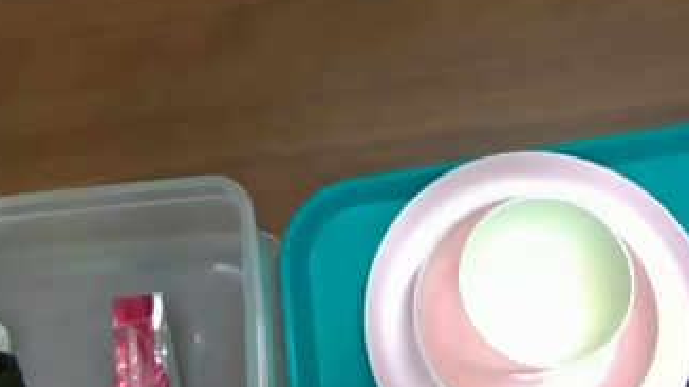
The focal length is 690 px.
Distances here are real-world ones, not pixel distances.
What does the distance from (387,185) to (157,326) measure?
15.3cm

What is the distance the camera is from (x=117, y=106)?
18.89 inches

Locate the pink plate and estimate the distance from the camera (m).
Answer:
[408,381], 0.371 m

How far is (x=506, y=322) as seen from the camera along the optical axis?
0.978 feet

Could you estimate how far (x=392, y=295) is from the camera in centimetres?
38.4

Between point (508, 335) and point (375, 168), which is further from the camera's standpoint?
point (375, 168)

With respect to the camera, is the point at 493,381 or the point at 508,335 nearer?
the point at 508,335

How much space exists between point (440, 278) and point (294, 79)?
17.7 centimetres

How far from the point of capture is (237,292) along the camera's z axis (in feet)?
1.377

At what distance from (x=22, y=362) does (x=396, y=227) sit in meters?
0.241

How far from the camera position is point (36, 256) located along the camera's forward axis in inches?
17.11

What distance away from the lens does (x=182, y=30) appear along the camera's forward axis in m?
0.493

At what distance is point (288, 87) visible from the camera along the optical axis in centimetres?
46.5

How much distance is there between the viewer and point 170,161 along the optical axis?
0.460 meters

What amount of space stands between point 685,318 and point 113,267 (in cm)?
33.3

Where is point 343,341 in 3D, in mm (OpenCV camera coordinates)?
(0, 84, 399)

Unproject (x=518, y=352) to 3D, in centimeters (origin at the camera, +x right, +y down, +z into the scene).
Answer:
(7.4, 6.7, 29.4)

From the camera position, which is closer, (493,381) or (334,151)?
(493,381)
